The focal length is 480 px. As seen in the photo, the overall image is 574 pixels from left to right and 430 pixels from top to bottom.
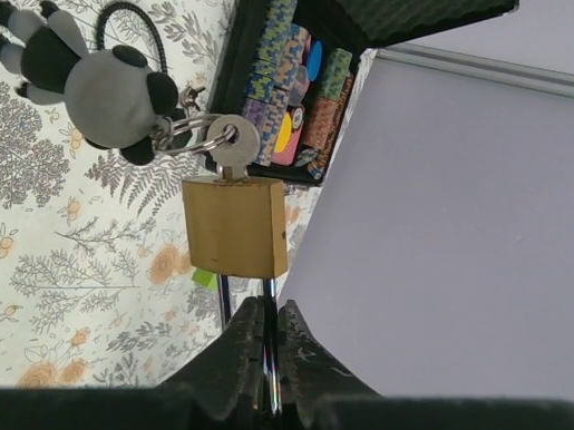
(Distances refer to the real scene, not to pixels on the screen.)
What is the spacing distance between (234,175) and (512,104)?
2.663ft

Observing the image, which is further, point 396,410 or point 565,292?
point 565,292

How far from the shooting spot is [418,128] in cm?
87.0

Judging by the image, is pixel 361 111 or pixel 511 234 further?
pixel 361 111

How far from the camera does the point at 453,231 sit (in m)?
0.817

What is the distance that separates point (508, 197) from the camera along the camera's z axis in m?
0.797

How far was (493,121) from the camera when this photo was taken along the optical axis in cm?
82.8

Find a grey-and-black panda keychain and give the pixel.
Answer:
(95, 81)

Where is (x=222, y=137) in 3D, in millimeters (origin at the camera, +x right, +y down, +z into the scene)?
(-18, -21, 133)

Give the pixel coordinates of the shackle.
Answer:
(224, 295)

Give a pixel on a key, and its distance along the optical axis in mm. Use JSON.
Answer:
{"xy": [234, 148], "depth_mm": 133}

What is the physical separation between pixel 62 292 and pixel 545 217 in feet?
2.336

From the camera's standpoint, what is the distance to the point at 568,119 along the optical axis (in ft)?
2.587

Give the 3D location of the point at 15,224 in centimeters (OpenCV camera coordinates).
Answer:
(-19.8, 0.7, 34.2)

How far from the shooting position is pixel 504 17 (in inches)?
27.67

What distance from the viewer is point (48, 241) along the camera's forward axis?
1.224ft

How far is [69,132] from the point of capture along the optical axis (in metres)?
0.359

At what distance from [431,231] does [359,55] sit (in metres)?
0.319

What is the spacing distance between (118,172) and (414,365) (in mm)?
598

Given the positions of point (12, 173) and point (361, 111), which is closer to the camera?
point (12, 173)
